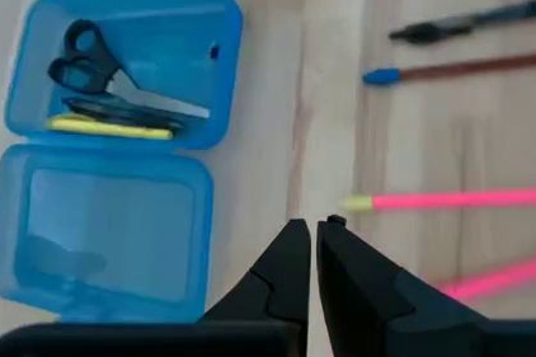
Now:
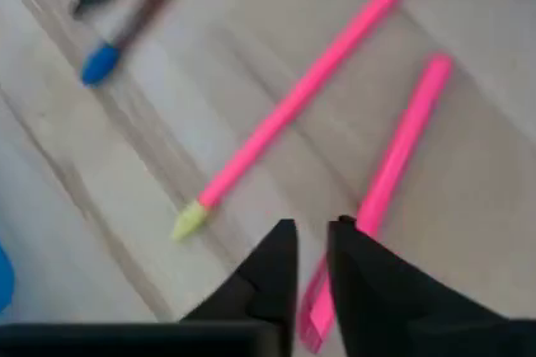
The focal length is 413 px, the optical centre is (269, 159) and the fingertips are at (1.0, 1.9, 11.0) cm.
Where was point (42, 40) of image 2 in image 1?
[354, 32]
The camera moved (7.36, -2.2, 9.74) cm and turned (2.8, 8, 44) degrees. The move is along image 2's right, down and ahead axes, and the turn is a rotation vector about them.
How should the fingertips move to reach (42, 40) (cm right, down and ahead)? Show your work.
In image 1: (354, 32)
Lens distortion: small
Without the rotation = (354, 32) rotated by (-2.8, -8, -44) degrees = (198, 50)
Shift in x = 198 - 42 = 156 px
Pixels from centre = 198 - 269 = -71 px
Depth = (focal length × move right - pixels from centre × move ahead) / shift = (413 × 7.36 - (-71) × 9.74) / 156 = (3039.68 - (-691.54)) / 156 = 3731.22 / 156 = 23.9 cm
Right of the camera = (x - centre x) × depth / focal length = (42 - 269) × 23.9 / 413 = -13.1 cm
Down from the camera = (y - centre y) × depth / focal length = (40 - 159) × 23.9 / 413 = -6.9 cm
Offset = (right, down, depth) - fingertips = (-13.1, -6.9, 23.9) - (1.0, 1.9, 11.0) = (-14.1, -8.8, 12.9) cm
Between the fingers? no
